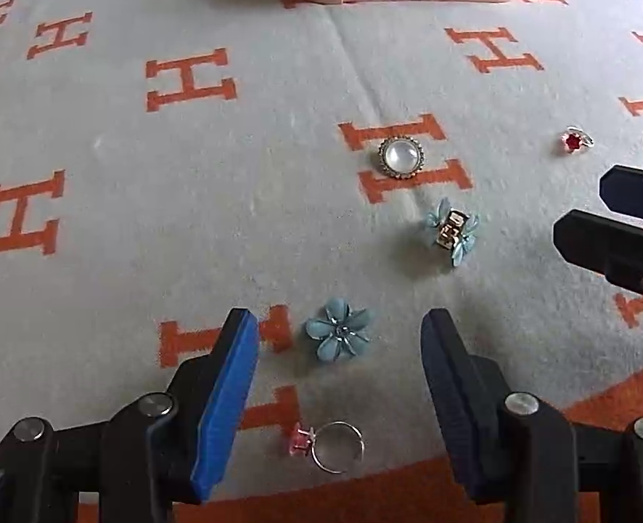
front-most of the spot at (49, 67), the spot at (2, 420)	the spot at (2, 420)
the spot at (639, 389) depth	136 mm
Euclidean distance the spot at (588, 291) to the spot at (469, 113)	102 mm
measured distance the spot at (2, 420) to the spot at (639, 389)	239 mm
